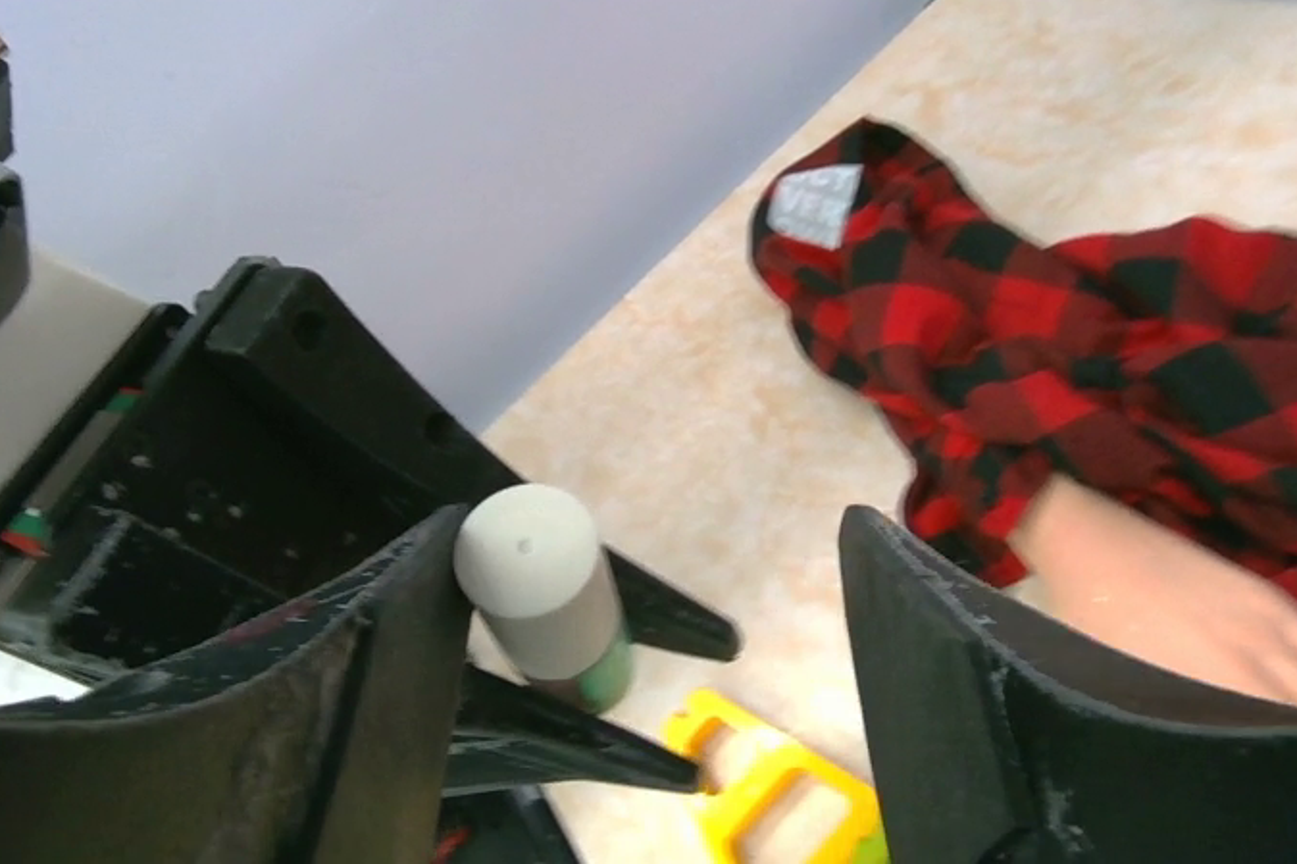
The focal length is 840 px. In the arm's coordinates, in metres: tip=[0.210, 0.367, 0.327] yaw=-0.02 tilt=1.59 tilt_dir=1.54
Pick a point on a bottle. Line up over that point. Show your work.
Bottle: at (532, 560)
Where the gripper would land: below the image
Error right in the image ≈ -0.011 m
Error up in the image ≈ -0.016 m, after correcting for the viewing angle (in raw pixels, the point is above the landing spot)
Image right, in the arm's axes = (cos(yaw), sin(yaw)) = (cos(-0.02), sin(-0.02)) = (1.000, -0.020)
Image up, in the arm's axes = (-sin(yaw), cos(yaw)) = (0.020, 1.000)
Move = error right × image right + error up × image up = -0.011 × (1.000, -0.020) + (-0.016) × (0.020, 1.000) = (-0.011, -0.016) m
Goal = tip + move = (0.210, 0.367) + (-0.011, -0.016) = (0.199, 0.351) m
Length of the move = √((-0.011)² + (-0.016)²) = 0.019 m
Lined up before the move (within 0.02 m)? 0.019 < 0.02, so yes
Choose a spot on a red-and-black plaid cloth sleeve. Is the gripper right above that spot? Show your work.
Red-and-black plaid cloth sleeve: at (1172, 362)
Where the gripper would land: below the image
Error right in the image ≈ 0.139 m
Error up in the image ≈ 0.172 m
Image right, in the arm's axes = (cos(yaw), sin(yaw)) = (cos(-0.02), sin(-0.02)) = (1.000, -0.020)
Image up, in the arm's axes = (-sin(yaw), cos(yaw)) = (0.020, 1.000)
Move = error right × image right + error up × image up = 0.139 × (1.000, -0.020) + 0.172 × (0.020, 1.000) = (0.142, 0.169) m
Goal = tip + move = (0.210, 0.367) + (0.142, 0.169) = (0.352, 0.536) m
Length of the move = √(0.142² + 0.169²) = 0.221 m
Lined up (within 0.02 m)? 0.221 ≥ 0.02, so no
